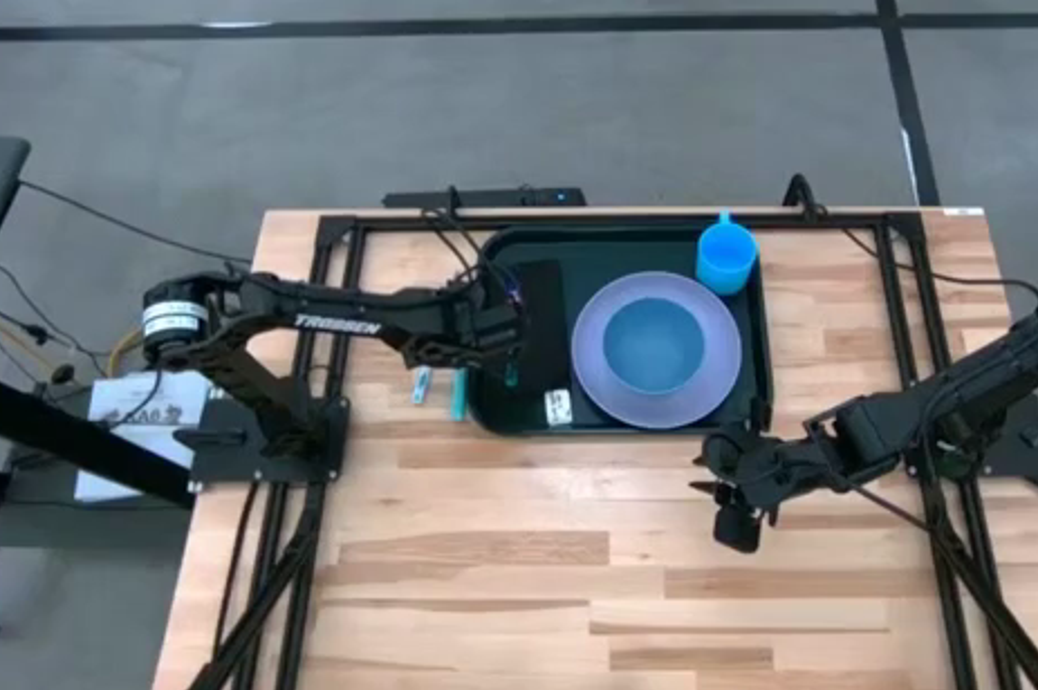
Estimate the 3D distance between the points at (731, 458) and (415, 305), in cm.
39.2
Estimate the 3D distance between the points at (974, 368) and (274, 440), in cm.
81.8
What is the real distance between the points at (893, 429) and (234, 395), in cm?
72.0
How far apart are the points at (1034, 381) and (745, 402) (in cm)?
31.4
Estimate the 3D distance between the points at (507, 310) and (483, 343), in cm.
5.2
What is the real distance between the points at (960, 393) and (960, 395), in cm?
0.2
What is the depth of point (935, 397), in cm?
69.8
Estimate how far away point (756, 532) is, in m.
0.821
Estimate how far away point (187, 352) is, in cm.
67.1
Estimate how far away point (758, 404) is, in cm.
87.5
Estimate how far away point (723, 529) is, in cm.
80.0
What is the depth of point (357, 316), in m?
0.752
